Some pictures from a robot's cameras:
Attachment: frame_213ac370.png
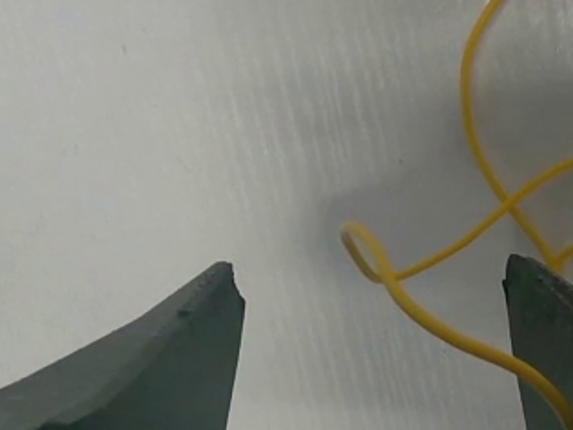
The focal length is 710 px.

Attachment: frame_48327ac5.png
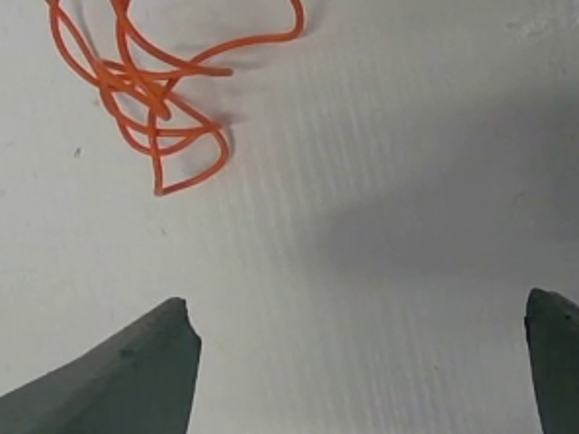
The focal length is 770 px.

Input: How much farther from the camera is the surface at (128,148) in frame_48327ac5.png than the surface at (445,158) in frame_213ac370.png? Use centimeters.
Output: 5.8
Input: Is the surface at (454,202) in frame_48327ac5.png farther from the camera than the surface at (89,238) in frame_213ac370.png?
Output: no
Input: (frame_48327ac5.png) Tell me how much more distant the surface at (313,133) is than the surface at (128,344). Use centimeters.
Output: 6.3
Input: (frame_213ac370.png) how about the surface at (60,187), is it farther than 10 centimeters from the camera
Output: yes
